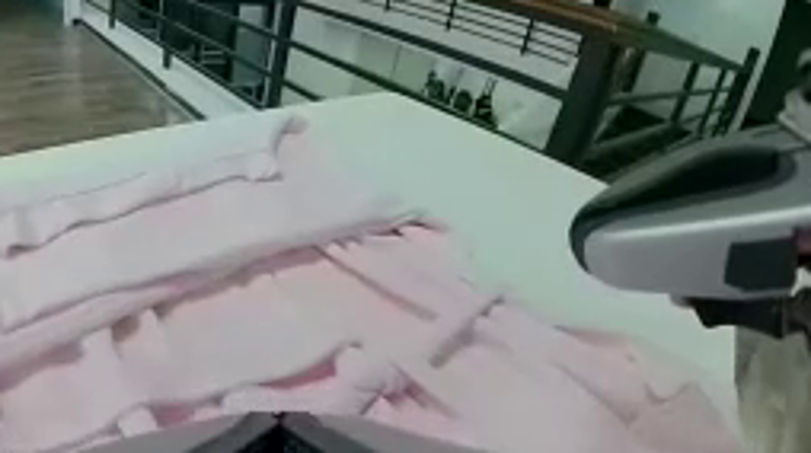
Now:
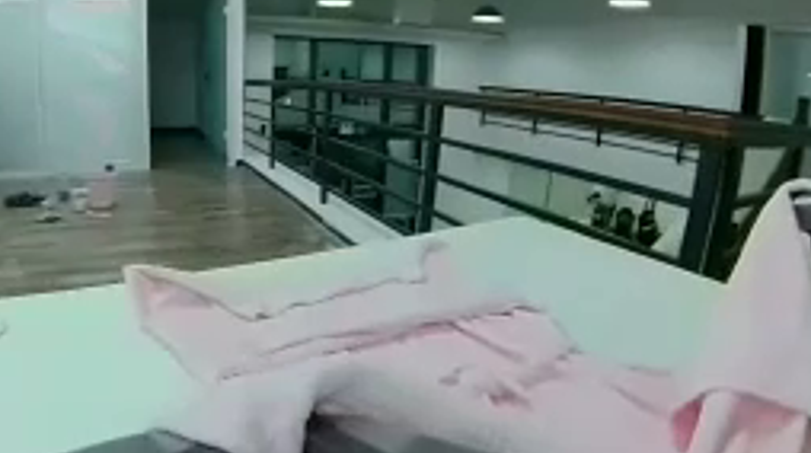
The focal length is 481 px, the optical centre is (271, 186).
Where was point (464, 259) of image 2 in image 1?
[328, 146]
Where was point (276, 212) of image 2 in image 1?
[114, 76]
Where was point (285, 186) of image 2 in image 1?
[126, 49]
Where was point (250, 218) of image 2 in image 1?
[85, 83]
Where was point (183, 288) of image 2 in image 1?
out of view
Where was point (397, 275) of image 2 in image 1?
[241, 170]
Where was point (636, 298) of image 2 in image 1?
[543, 208]
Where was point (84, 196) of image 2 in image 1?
out of view
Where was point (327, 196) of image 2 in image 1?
[171, 60]
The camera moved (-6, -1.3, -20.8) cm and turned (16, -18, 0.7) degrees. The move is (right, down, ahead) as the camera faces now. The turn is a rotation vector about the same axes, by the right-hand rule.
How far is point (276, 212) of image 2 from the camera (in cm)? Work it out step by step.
Same point in image 1: (114, 76)
Lens distortion: small
Corrected for the turn = (114, 76) rotated by (-16, 18, -0.7) degrees = (272, 216)
Shift in x = 272 - 276 = -4 px, too small to triangulate
Estimated depth: about 357.5 cm
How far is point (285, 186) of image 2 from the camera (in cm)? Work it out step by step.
Same point in image 1: (126, 49)
Lens distortion: small
Corrected for the turn = (126, 49) rotated by (-16, 18, -0.7) degrees = (284, 191)
Shift in y = 191 - 186 = 5 px, too small to triangulate
Estimated depth: about 407.7 cm
